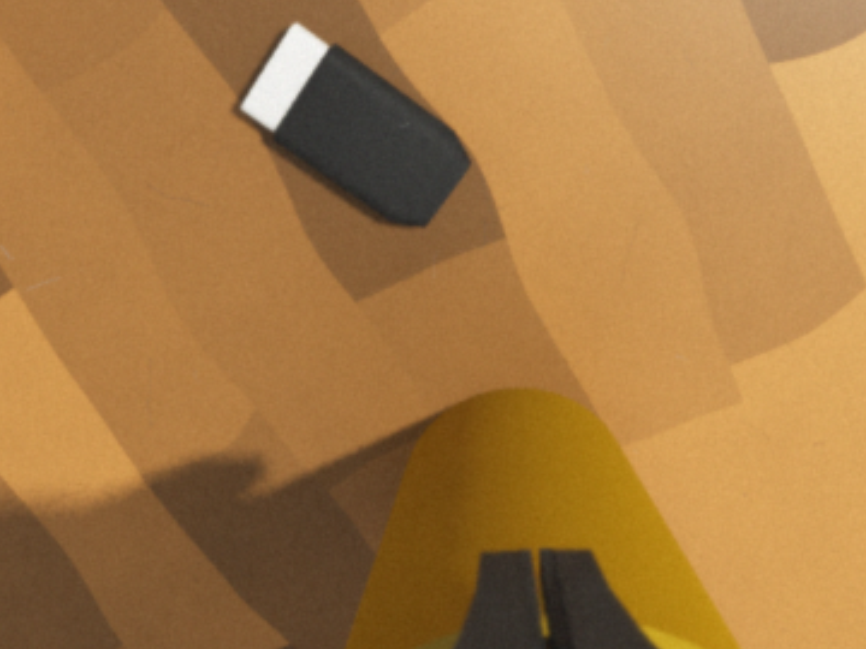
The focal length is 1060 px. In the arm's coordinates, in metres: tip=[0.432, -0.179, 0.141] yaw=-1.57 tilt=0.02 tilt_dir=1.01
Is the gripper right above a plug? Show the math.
Plug: at (357, 128)
Where the gripper would land: (501, 290)
Offset right in the image ≈ -0.027 m
Offset up in the image ≈ 0.035 m
Image right, in the arm's axes = (cos(yaw), sin(yaw)) = (cos(-1.57), sin(-1.57)) = (0.001, -1.000)
Image up, in the arm's axes = (-sin(yaw), cos(yaw)) = (1.000, 0.001)
Move = offset right × image right + offset up × image up = -0.027 × (0.001, -1.000) + 0.035 × (1.000, 0.001) = (0.035, 0.027) m
Target = tip + move = (0.432, -0.179) + (0.035, 0.027) = (0.467, -0.152) m
Distance to move = √(0.035² + 0.027²) = 0.044 m
Lined up (within 0.02 m)? 0.044 ≥ 0.02, so no
